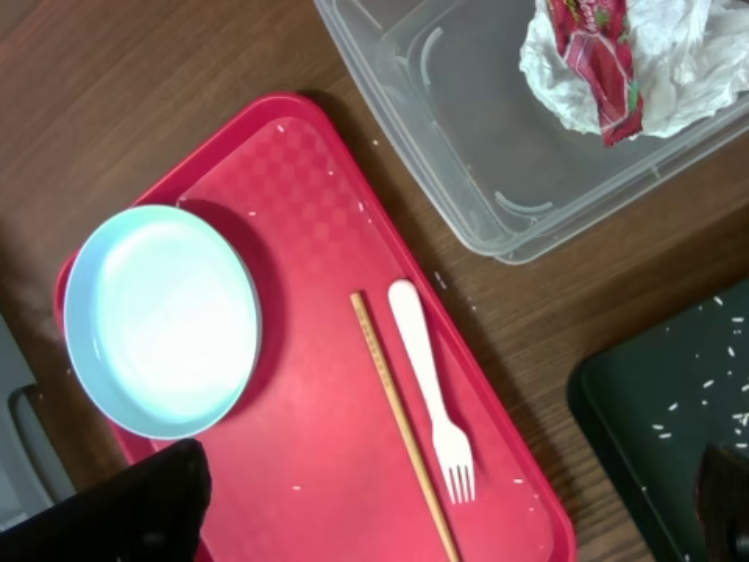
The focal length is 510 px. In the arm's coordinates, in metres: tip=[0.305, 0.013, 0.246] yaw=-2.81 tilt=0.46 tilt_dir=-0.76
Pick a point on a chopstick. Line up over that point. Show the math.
Chopstick: at (356, 295)
Spot straight below the gripper: (537, 322)
Error right in the picture ≈ -0.131 m
Error up in the picture ≈ 0.016 m
Picture right, in the arm's axes = (cos(yaw), sin(yaw)) = (cos(-2.81), sin(-2.81)) = (-0.946, -0.326)
Picture up, in the arm's axes = (-sin(yaw), cos(yaw)) = (0.326, -0.946)
Move = error right × picture right + error up × picture up = -0.131 × (-0.946, -0.326) + 0.016 × (0.326, -0.946) = (0.129, 0.028) m
New position = tip + move = (0.305, 0.013) + (0.129, 0.028) = (0.434, 0.041) m
Distance to move = √(0.129² + 0.028²) = 0.132 m
Lined up to begin with (within 0.02 m)? 0.132 ≥ 0.02, so no
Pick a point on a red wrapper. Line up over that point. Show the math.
Red wrapper: at (599, 55)
Spot straight below the gripper: (537, 322)
Error right in the picture ≈ 0.037 m
Error up in the picture ≈ 0.160 m
Picture right, in the arm's axes = (cos(yaw), sin(yaw)) = (cos(-2.81), sin(-2.81)) = (-0.946, -0.326)
Picture up, in the arm's axes = (-sin(yaw), cos(yaw)) = (0.326, -0.946)
Move = error right × picture right + error up × picture up = 0.037 × (-0.946, -0.326) + 0.160 × (0.326, -0.946) = (0.017, -0.163) m
New position = tip + move = (0.305, 0.013) + (0.017, -0.163) = (0.322, -0.150) m
Distance to move = √(0.017² + (-0.163)²) = 0.164 m
Lined up to begin with (within 0.02 m)? 0.164 ≥ 0.02, so no
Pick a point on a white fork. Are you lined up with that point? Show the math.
White fork: at (453, 451)
Spot straight below the gripper: (537, 322)
Error right in the picture ≈ -0.058 m
Error up in the picture ≈ -0.093 m
Picture right, in the arm's axes = (cos(yaw), sin(yaw)) = (cos(-2.81), sin(-2.81)) = (-0.946, -0.326)
Picture up, in the arm's axes = (-sin(yaw), cos(yaw)) = (0.326, -0.946)
Move = error right × picture right + error up × picture up = -0.058 × (-0.946, -0.326) + (-0.093) × (0.326, -0.946) = (0.025, 0.107) m
New position = tip + move = (0.305, 0.013) + (0.025, 0.107) = (0.330, 0.120) m
Distance to move = √(0.025² + 0.107²) = 0.110 m
Lined up (within 0.02 m)? 0.110 ≥ 0.02, so no
